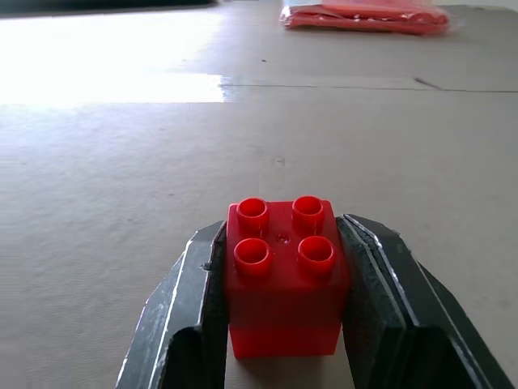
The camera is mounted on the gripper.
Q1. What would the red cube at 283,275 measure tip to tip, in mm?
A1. about 45 millimeters

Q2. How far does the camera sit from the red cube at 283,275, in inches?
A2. about 2.9 inches

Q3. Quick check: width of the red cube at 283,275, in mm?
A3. about 28 millimeters

